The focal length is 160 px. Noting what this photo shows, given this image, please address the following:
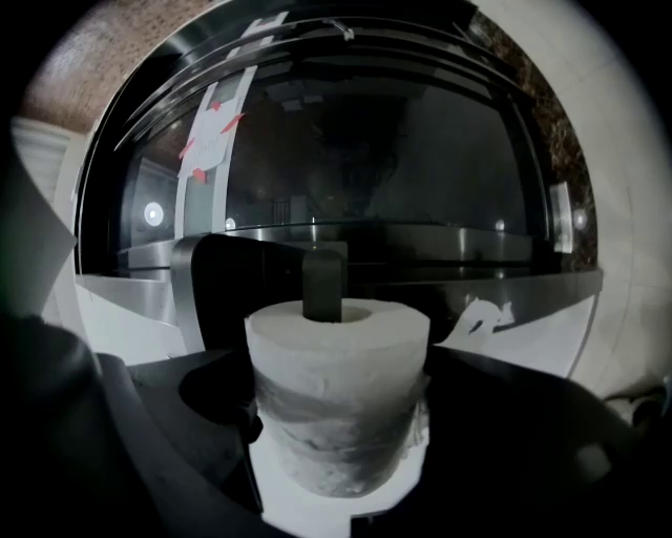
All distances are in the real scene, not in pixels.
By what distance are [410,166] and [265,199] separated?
381 millimetres

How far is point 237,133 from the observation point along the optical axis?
1.199 feet

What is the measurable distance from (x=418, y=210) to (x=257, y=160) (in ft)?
1.485

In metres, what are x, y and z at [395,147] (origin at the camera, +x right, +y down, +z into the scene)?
(0.149, -0.309, 0.336)

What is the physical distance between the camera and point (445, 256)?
1.115ft

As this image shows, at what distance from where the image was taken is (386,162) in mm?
342

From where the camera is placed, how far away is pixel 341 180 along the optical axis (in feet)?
1.168

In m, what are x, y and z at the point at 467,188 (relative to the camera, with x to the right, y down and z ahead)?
(0.349, -0.212, 0.327)

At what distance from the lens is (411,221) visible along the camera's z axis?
34.9 centimetres

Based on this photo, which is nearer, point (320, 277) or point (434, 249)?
point (320, 277)

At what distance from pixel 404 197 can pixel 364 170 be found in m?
0.116

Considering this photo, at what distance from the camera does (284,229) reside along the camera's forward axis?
1.221ft

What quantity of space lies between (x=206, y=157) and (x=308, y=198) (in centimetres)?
42.6

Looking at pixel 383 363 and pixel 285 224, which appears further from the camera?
pixel 285 224

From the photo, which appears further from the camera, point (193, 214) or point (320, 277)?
point (193, 214)

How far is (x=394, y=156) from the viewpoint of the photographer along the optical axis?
1.111 ft

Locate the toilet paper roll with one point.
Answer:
[338,352]

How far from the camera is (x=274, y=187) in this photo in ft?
1.222
